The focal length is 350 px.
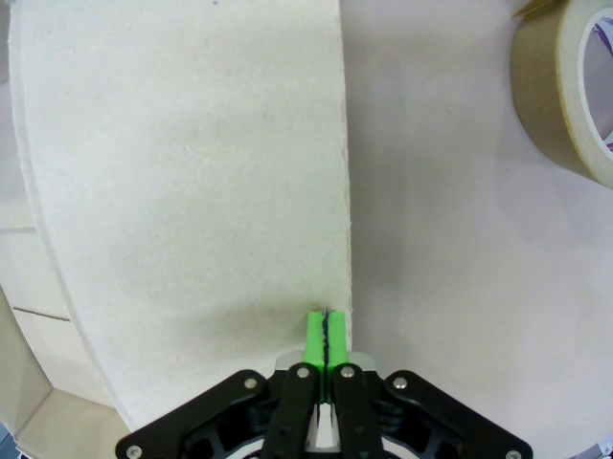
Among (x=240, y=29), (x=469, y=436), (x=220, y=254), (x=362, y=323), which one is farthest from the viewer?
(x=362, y=323)

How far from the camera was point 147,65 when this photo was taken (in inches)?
3.70

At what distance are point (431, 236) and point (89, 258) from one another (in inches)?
6.92

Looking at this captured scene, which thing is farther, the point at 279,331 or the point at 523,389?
the point at 523,389

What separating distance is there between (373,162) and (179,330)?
128mm

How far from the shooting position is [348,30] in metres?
0.152

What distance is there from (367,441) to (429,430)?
25 mm

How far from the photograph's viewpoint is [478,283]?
200 millimetres

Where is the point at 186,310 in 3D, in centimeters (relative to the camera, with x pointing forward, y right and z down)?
(12.8, -4.8, 2.9)

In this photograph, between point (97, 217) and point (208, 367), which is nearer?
point (97, 217)

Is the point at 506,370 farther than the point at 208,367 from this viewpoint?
Yes

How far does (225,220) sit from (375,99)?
0.339 ft

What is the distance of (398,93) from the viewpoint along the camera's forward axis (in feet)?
0.533

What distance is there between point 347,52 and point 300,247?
0.106 meters

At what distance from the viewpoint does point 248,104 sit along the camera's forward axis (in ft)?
0.345

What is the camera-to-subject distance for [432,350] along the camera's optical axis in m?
0.224

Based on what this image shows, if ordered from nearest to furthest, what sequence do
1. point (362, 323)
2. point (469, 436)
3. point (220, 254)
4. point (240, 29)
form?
point (469, 436)
point (240, 29)
point (220, 254)
point (362, 323)

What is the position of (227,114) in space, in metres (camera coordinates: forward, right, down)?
(0.105, -0.026, -0.041)

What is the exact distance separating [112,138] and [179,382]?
0.356 feet

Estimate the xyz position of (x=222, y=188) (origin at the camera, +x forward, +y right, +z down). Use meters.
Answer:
(0.114, -0.029, -0.017)

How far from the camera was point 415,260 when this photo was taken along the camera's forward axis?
199 mm

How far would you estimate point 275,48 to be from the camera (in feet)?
0.325

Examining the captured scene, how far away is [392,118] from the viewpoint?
16.8cm
